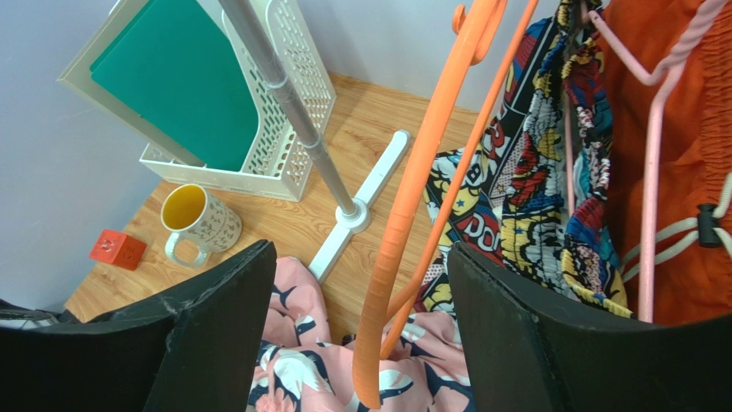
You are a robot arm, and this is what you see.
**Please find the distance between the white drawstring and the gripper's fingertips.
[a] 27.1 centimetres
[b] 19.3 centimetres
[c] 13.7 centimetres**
[b] 19.3 centimetres

